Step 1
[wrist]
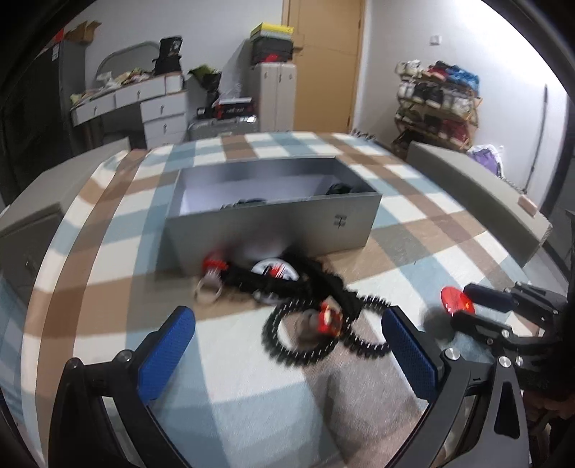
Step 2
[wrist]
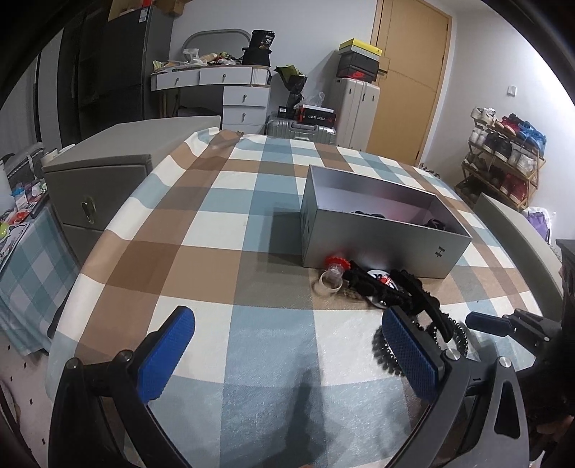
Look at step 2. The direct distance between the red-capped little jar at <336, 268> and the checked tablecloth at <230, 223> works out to 128 mm.
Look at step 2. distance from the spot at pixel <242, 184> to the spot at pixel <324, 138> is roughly 1257 mm
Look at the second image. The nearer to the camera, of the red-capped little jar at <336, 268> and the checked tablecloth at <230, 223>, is the red-capped little jar.
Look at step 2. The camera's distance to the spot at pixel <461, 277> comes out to 227 mm.
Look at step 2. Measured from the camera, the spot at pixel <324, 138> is 1358 mm away.
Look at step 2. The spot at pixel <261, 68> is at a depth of 1229 mm.
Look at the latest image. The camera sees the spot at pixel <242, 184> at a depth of 319 mm.
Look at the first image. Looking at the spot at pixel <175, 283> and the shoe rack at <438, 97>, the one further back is the shoe rack at <438, 97>.
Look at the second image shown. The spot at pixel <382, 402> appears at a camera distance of 117 mm.
